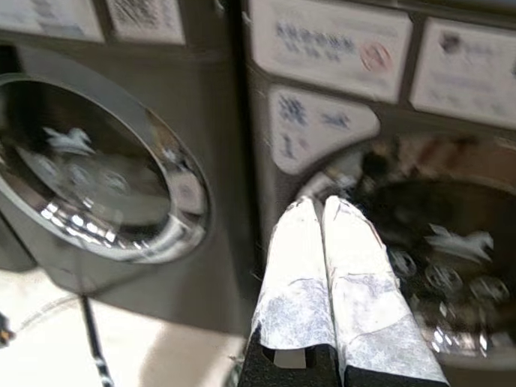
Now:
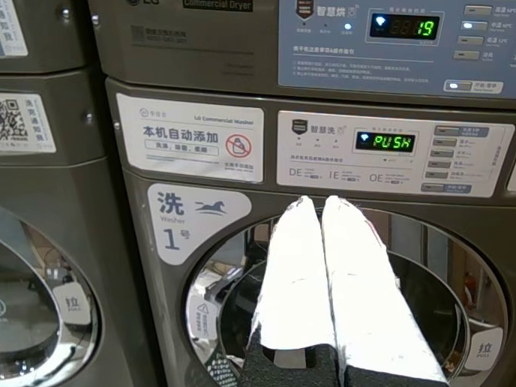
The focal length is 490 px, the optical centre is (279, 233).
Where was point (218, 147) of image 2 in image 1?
[353, 56]
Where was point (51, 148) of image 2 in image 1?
[179, 39]
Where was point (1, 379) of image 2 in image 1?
[120, 247]
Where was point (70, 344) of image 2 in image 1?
[182, 225]
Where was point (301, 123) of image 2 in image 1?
[453, 39]
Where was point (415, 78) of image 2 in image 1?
out of view
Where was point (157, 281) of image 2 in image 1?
[269, 184]
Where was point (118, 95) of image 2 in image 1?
out of view
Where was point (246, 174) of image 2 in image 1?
[378, 90]
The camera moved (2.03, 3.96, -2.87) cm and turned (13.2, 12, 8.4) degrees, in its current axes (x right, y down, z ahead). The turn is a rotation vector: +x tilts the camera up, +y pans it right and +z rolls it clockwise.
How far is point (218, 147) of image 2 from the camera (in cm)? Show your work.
Same point in image 1: (353, 56)
Lens distortion: small
Without the rotation = (353, 56) rotated by (-13.2, -12, -8.4) degrees = (231, 175)
Disparity in y = 175 − 147 = 28 px
Pixels from centre = 175 − 233 = -58 px
Depth = (focal length × move down − pixels from centre × move ahead) ÷ disparity = (490 × 3.96 − (-58) × (-2.87)) ÷ 28 = (1940.4 − 166.46) ÷ 28 = 1773.94 ÷ 28 = 63.4 cm
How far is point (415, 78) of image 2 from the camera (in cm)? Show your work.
Same point in image 1: out of view, so can't triangulate
Depth ≈ 53.7 cm
